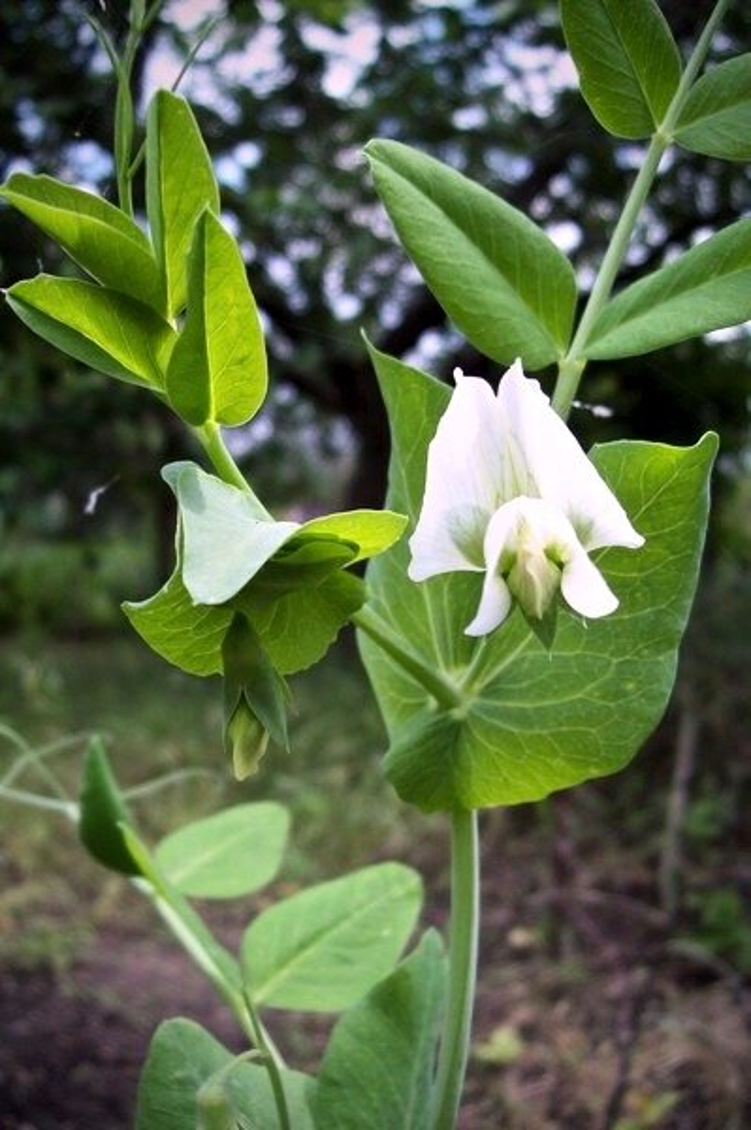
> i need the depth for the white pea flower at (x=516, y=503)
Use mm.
Around 226 millimetres
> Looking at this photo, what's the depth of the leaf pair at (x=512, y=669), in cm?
Around 26.7 centimetres
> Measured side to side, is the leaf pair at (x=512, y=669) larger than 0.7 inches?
Yes
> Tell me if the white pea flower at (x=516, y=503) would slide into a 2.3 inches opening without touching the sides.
Yes
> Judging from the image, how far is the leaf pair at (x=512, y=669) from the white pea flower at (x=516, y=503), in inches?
Around 1.8 inches
